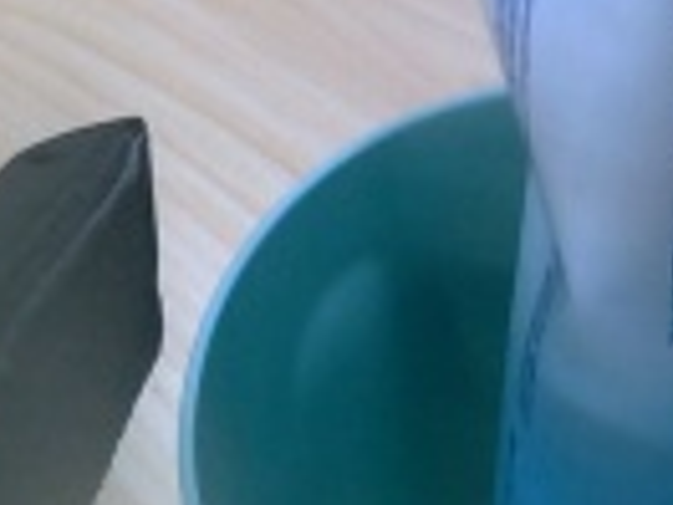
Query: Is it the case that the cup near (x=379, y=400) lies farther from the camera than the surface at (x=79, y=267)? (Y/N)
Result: Y.
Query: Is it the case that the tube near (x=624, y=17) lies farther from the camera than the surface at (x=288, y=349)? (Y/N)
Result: N.
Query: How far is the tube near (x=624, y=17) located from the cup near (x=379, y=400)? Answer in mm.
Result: It comes to 90 millimeters.
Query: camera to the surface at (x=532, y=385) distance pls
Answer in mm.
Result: It's roughly 123 millimeters from the lens.
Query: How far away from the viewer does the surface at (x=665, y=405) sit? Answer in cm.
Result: Its depth is about 11.2 centimeters.
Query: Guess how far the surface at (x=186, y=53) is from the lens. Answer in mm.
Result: I'd say 318 millimeters.
